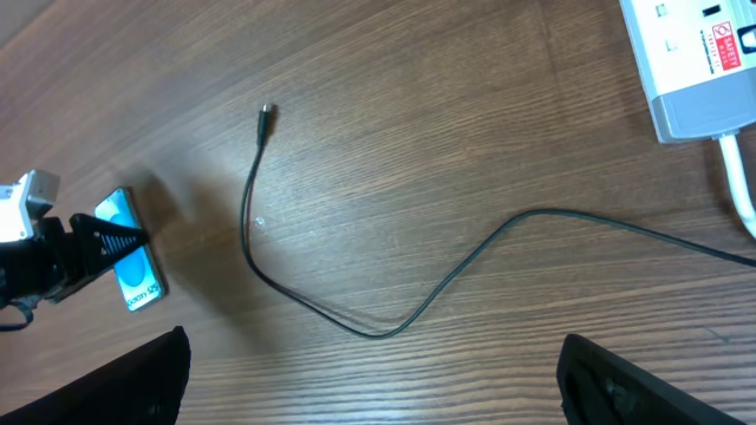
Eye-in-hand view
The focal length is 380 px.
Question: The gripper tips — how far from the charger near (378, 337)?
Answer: About 262 mm

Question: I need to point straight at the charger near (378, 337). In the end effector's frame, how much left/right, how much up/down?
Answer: 3 mm right, 175 mm down

